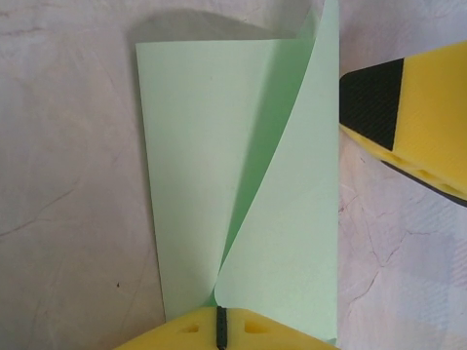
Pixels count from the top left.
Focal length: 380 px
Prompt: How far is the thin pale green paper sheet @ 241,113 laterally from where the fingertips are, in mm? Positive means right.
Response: 4

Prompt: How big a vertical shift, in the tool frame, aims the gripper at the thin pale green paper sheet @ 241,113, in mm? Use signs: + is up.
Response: 48

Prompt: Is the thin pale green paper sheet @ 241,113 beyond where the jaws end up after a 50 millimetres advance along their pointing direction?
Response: nope

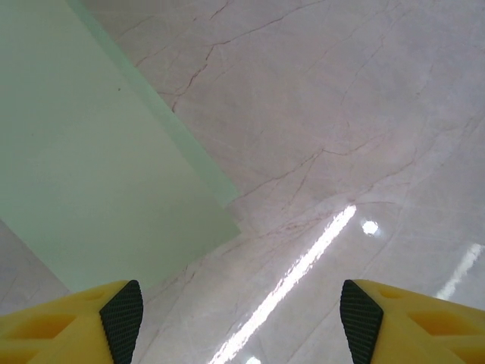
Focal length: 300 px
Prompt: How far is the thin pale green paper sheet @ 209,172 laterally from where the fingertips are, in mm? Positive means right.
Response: -16

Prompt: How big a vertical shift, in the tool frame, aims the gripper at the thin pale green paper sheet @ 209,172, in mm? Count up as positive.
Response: 6

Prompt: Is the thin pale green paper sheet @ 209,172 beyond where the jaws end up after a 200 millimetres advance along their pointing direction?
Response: nope

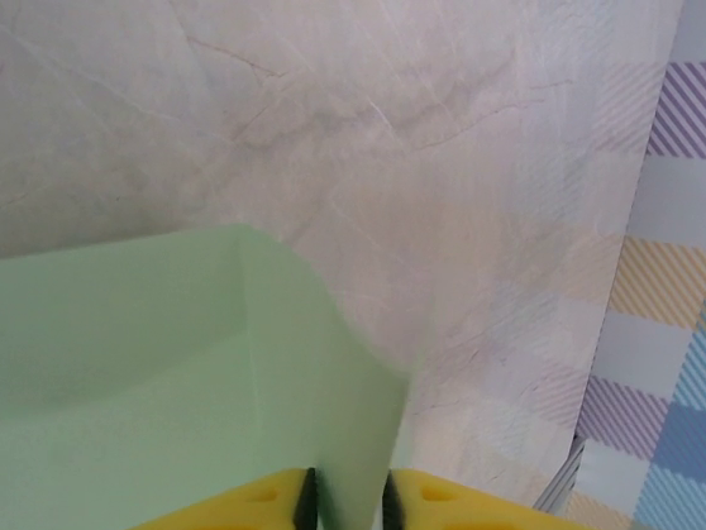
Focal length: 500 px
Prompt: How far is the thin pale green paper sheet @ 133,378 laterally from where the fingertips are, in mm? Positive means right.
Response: -51

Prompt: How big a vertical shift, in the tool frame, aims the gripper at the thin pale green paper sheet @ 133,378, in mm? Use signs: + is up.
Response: 5

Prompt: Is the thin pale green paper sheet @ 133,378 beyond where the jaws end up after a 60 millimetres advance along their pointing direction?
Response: nope

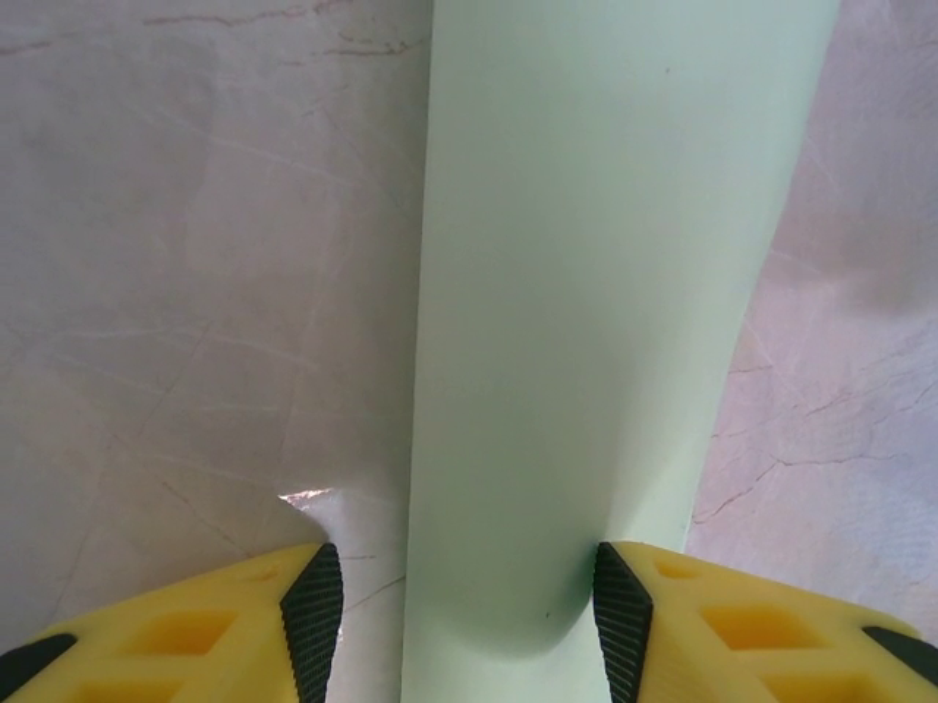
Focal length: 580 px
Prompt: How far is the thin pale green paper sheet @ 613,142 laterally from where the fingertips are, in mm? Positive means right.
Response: 24

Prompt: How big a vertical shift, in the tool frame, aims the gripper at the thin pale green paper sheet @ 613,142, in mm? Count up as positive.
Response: 62

